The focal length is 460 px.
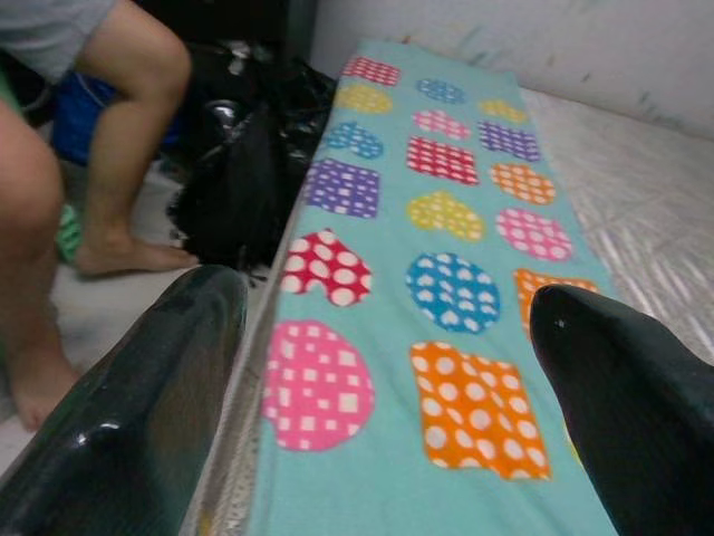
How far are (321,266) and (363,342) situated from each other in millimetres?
116

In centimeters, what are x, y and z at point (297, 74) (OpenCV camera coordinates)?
(-13.8, -40.9, 96.2)

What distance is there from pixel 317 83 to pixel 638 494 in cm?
102.0

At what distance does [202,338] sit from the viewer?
7.5cm

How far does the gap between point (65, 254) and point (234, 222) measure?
14.28 inches

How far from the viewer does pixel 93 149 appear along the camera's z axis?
840 mm

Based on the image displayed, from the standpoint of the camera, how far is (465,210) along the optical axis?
727 millimetres

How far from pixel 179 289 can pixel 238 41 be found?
1.056 metres

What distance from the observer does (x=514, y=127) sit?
40.57 inches

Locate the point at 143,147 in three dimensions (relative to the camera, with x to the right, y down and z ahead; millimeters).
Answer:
(-409, -223, 844)

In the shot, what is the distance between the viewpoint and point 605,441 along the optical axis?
7.5 cm

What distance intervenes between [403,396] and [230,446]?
0.543 feet

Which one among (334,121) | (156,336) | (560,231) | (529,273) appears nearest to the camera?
(156,336)

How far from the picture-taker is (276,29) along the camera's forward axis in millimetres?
966

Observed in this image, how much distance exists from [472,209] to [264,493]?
531mm

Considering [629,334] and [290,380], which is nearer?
[629,334]

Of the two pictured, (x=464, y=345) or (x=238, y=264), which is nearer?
(x=464, y=345)

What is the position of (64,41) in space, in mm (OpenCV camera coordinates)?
(-459, -347, 697)

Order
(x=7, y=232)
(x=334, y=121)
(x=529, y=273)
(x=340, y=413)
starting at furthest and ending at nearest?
(x=334, y=121), (x=529, y=273), (x=7, y=232), (x=340, y=413)

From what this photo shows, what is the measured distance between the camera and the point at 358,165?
29.66 inches

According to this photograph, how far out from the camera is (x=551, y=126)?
1116 mm

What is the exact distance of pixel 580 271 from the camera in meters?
0.676

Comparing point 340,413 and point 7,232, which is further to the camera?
point 7,232
